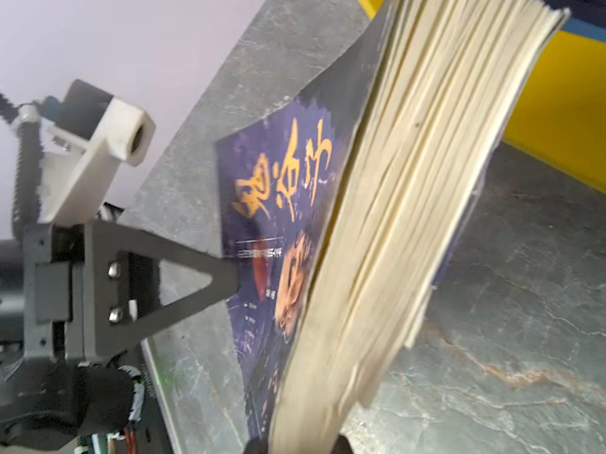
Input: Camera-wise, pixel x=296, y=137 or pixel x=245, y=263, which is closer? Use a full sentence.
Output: Comparing pixel x=296, y=137 and pixel x=245, y=263, the smaller distance from the camera belongs to pixel x=296, y=137.
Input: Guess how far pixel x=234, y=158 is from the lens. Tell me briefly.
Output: The camera's distance to pixel x=234, y=158 comes out to 244mm.
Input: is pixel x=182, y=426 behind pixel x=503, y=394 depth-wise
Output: Yes.
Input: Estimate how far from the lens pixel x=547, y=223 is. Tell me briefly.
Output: The depth of pixel x=547, y=223 is 256mm.
